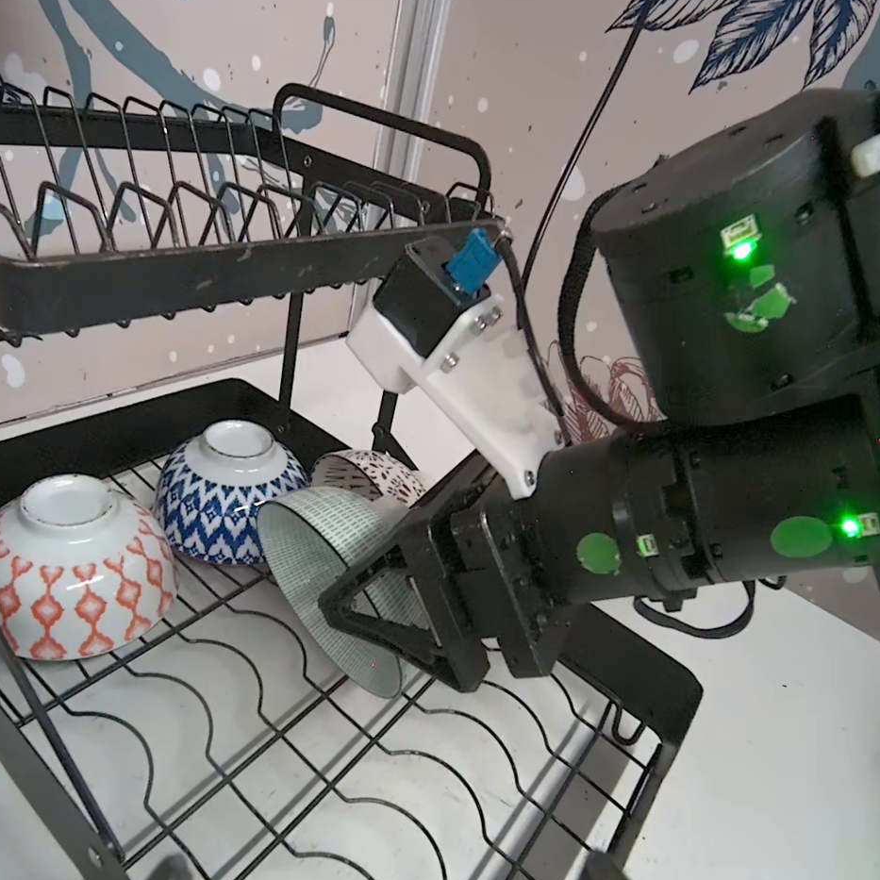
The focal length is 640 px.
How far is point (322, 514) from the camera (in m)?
0.29
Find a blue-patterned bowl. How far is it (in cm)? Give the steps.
Position in the image: (229, 468)
Edges: (187, 555), (263, 427)
Size in the image = √((263 - 187)² + (555 - 427)²) = 149 px
Real size ≈ 9.6 cm
Depth = focal length · real size / size in the image = 640 · 9.6 / 149 = 41.2 cm
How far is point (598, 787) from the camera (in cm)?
36.9
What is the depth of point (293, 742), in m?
0.35
